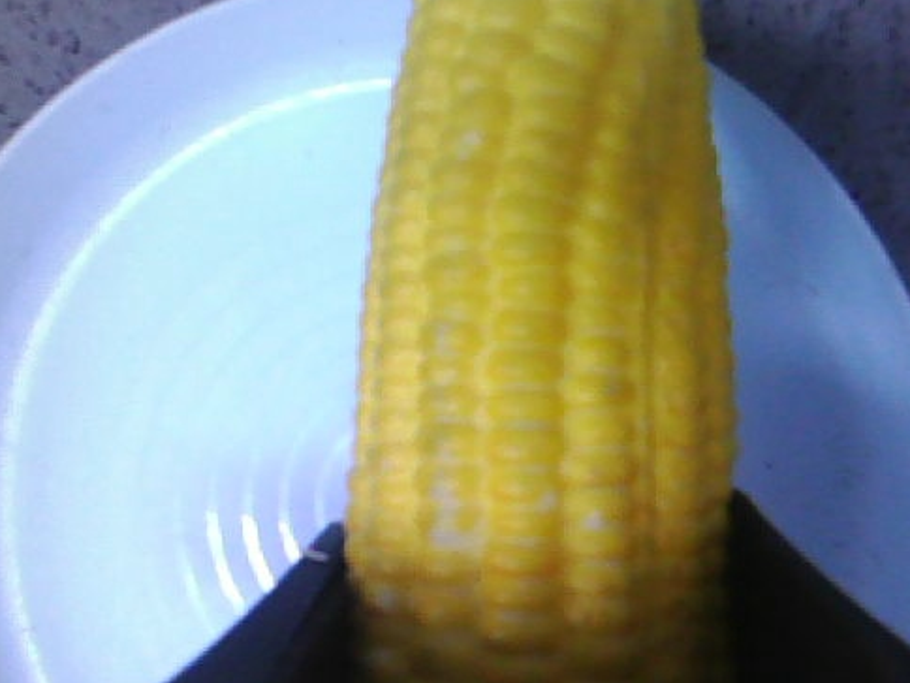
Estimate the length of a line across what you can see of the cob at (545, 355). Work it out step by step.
Real span: about 4.1 cm
Opposite edges: (361, 357), (732, 354)
Apparent span = sqrt((732 - 361)^2 + (357 - 354)^2) = 371 px
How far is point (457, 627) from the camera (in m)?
0.086
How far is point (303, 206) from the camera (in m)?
0.176
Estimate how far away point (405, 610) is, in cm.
9.0
